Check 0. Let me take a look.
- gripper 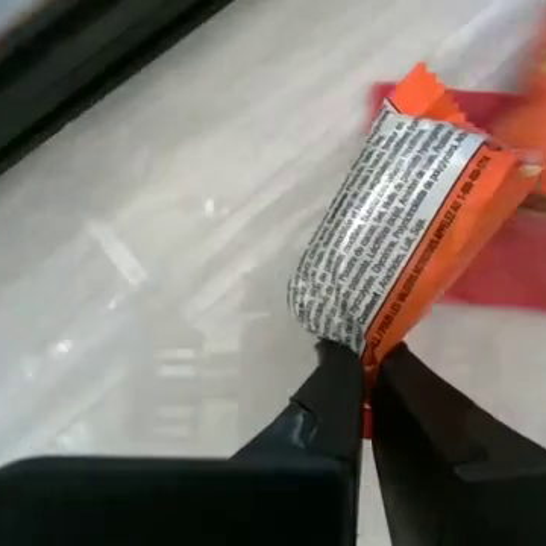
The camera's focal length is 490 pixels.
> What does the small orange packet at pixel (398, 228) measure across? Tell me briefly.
Best guess: 3.0 cm.
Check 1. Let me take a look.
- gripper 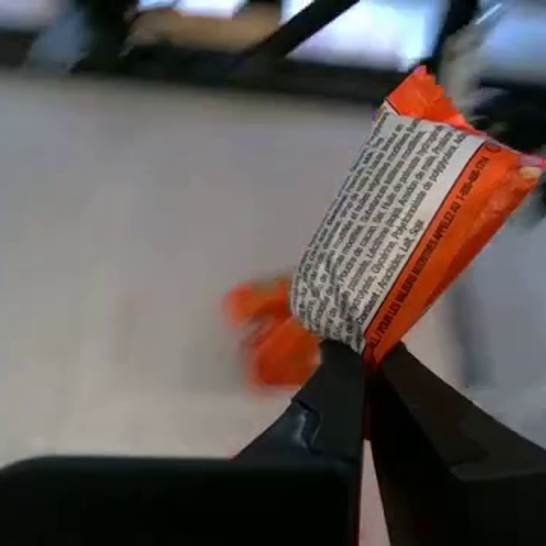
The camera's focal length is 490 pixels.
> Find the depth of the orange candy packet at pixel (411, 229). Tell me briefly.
The camera is 9.2 cm from the orange candy packet at pixel (411, 229).
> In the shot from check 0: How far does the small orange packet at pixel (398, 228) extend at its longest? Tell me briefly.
Estimated 5.2 cm.
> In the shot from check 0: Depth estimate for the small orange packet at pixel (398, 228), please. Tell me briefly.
Looks like 9.4 cm.
